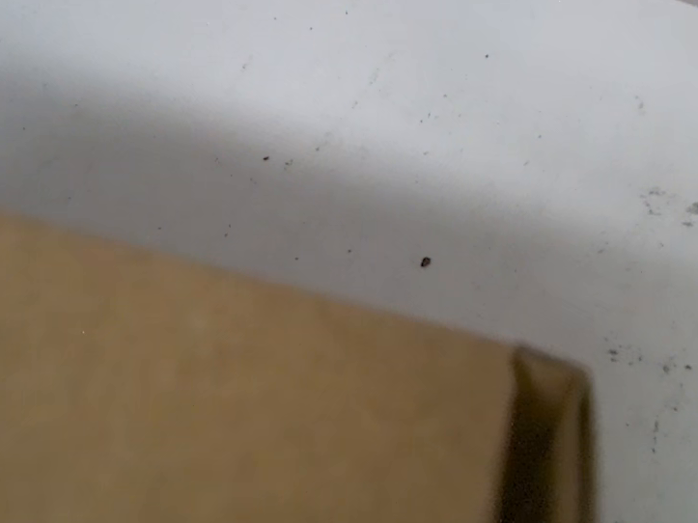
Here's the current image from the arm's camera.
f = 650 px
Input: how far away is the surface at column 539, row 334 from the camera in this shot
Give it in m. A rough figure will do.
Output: approximately 0.22 meters
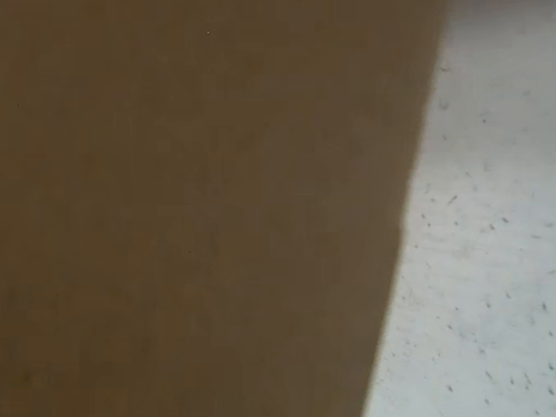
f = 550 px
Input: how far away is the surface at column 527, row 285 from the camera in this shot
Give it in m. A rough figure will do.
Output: approximately 0.22 meters
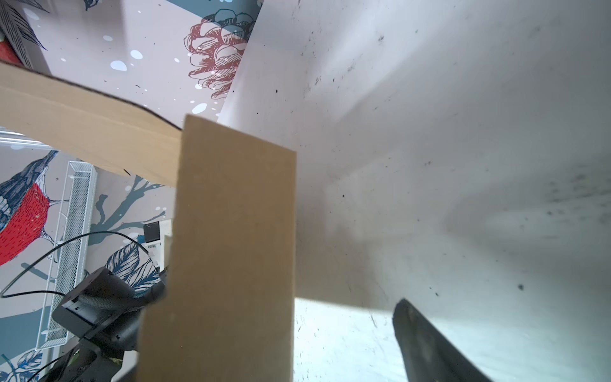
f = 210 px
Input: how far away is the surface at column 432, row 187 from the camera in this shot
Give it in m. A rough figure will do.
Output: approximately 0.14 meters
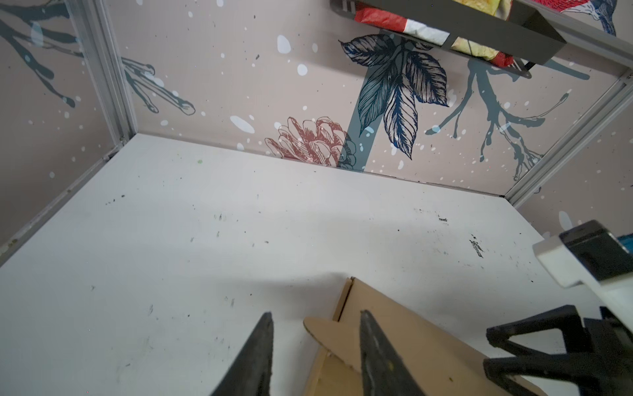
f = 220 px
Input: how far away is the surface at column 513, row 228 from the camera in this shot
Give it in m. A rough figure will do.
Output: approximately 0.64 meters
